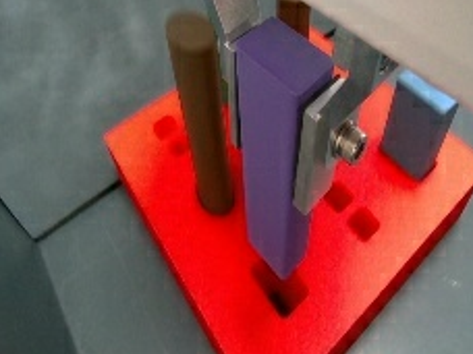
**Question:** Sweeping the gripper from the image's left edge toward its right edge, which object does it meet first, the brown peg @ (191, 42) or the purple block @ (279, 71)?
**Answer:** the brown peg

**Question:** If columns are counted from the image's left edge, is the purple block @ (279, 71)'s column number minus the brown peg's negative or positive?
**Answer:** positive

